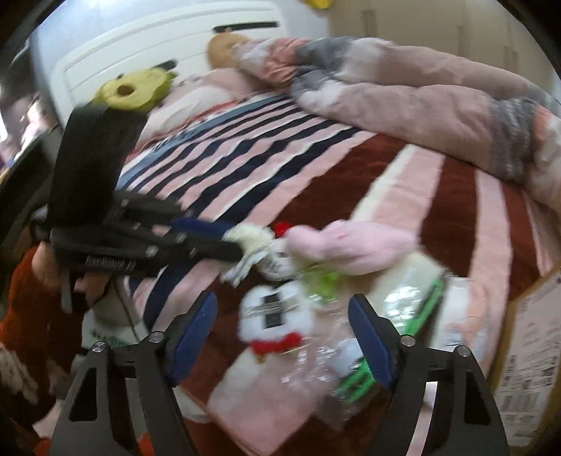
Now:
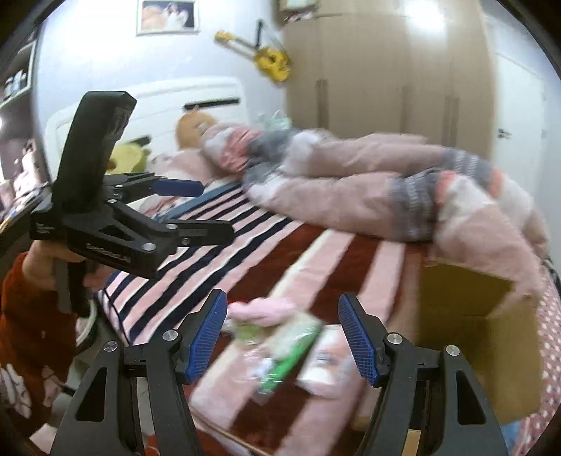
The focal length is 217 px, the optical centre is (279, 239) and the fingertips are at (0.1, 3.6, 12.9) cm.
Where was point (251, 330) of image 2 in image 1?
[329, 282]
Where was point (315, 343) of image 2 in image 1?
[439, 311]
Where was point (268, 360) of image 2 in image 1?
[356, 343]
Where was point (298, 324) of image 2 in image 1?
[412, 273]
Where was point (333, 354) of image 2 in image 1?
[466, 333]
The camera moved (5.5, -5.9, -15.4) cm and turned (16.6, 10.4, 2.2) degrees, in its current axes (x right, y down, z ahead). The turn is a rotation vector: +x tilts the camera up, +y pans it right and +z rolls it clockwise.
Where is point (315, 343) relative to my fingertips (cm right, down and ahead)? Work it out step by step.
In image 1: (439, 311)
Lens distortion: too large to triangulate
Depth ~ 28.5 cm
Right of the camera ~ 5.2 cm
Down from the camera ~ 15.0 cm
Offset = (right, down, depth) - fingertips = (5.2, 15.0, 28.5) - (0.1, 3.6, 12.9) = (5.1, 11.4, 15.6) cm
Between the fingers? no
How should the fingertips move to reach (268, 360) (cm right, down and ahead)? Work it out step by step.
In image 1: (356, 343)
Lens distortion: too large to triangulate
Depth ~ 27.7 cm
Right of the camera ~ -1.6 cm
Down from the camera ~ 17.4 cm
Offset = (right, down, depth) - fingertips = (-1.6, 17.4, 27.7) - (0.1, 3.6, 12.9) = (-1.7, 13.8, 14.8) cm
Between the fingers? no
